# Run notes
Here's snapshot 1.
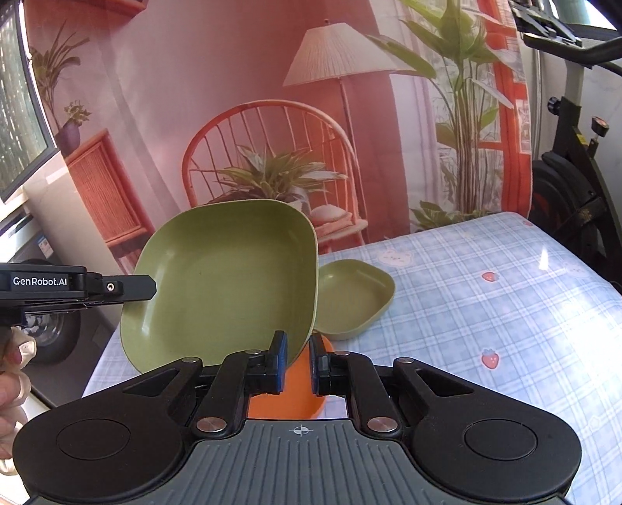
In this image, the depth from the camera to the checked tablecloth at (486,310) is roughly 35.0 centimeters.
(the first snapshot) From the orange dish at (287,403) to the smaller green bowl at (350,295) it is 19.6 centimeters.
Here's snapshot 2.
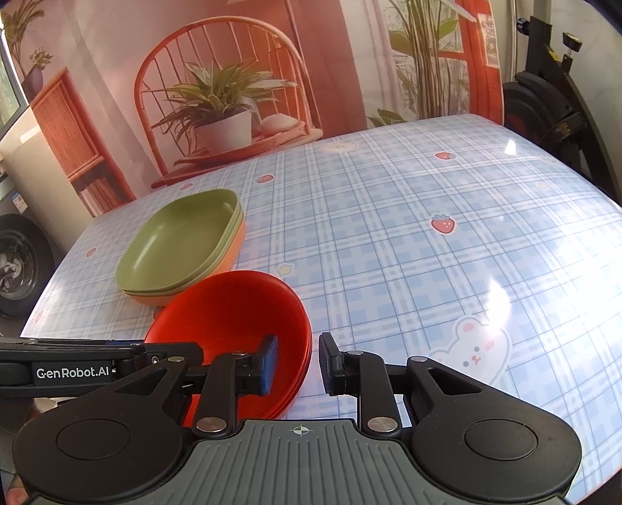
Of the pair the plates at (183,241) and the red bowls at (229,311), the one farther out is the plates.
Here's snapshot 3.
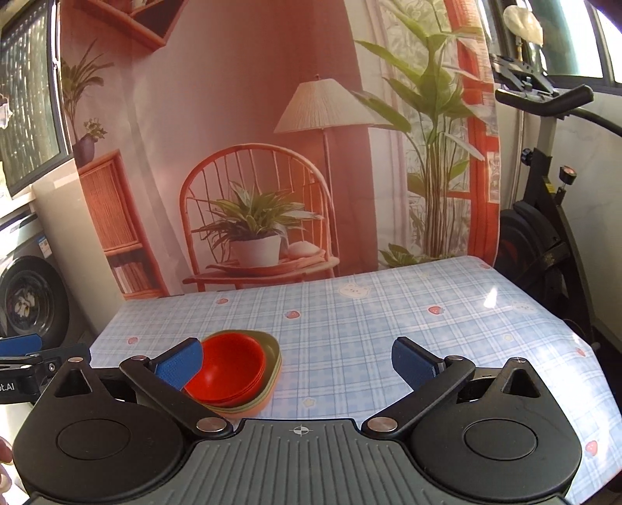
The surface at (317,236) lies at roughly 77.7 centimeters from the camera.
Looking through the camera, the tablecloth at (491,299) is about 46.8 centimeters away.
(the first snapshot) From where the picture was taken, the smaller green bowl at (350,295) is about 45.0 centimeters away.
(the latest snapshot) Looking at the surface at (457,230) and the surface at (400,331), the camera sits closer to the surface at (400,331).
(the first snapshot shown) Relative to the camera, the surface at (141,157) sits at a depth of 58.8 centimeters.
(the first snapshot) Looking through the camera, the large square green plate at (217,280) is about 20.5 centimeters away.
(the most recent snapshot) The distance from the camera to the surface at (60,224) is 109.5 centimeters.
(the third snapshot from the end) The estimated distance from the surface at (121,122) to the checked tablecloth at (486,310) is 81.9 centimeters.
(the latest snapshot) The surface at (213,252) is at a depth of 80.2 centimeters.
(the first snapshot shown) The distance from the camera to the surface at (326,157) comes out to 60.9 centimeters.
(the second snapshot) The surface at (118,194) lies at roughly 69.8 centimeters from the camera.
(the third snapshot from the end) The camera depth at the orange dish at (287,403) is 33.1 centimeters.
